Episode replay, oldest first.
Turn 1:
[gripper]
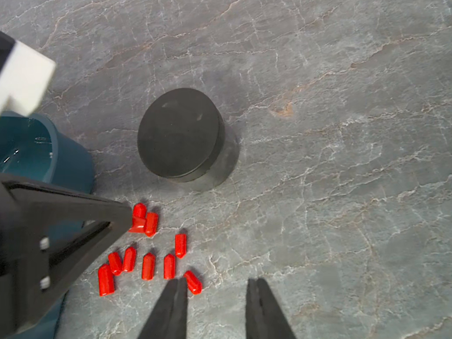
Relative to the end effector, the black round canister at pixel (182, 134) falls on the left.
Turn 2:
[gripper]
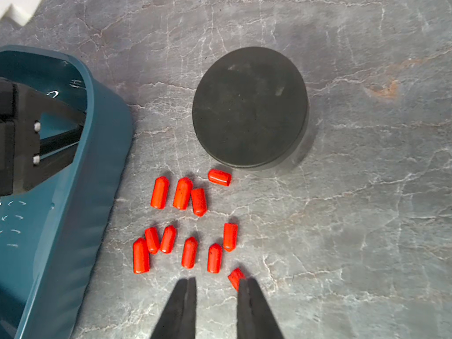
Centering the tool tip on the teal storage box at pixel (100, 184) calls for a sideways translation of 3.5 inches left.
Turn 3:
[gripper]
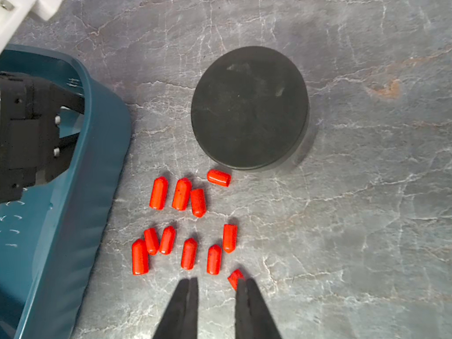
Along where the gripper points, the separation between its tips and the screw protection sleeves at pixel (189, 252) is 3.7 inches.
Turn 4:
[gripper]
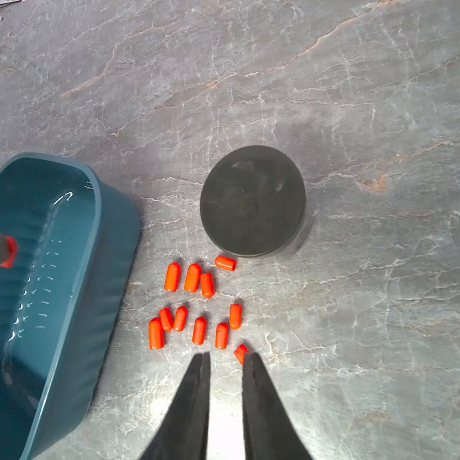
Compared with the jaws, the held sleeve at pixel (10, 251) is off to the left.
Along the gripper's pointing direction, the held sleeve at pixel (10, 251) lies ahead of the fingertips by 2.8 inches.
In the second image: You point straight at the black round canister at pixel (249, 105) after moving 0.8 inches right and 0.9 inches up.
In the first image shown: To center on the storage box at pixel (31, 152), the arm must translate left.
